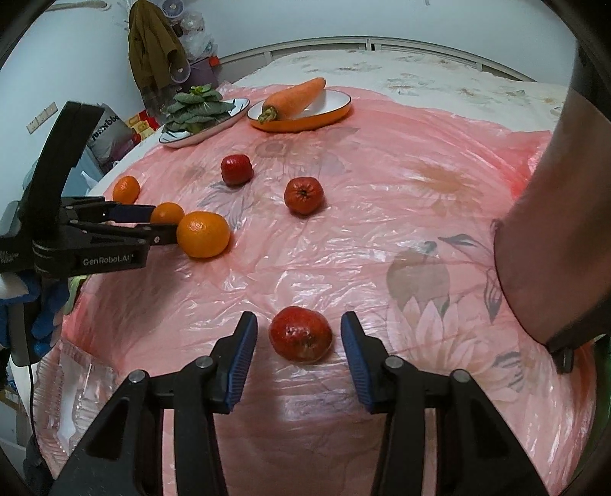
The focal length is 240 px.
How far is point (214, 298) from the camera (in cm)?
15.6
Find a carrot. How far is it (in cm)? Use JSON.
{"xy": [294, 95], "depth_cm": 29.4}
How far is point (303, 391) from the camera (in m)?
0.11
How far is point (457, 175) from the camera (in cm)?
19.1
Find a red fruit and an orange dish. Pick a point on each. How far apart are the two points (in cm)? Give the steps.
Red fruit: at (301, 335), depth ≈ 10.8 cm
Orange dish: at (336, 111), depth ≈ 28.5 cm
Gap across the image ≈ 24.8 cm
Depth gap = 28.5 − 10.8 = 17.7 cm
Straight-line distance = √(gap across the image² + depth gap²) = √(24.8² + 17.7²) = 30.5 cm
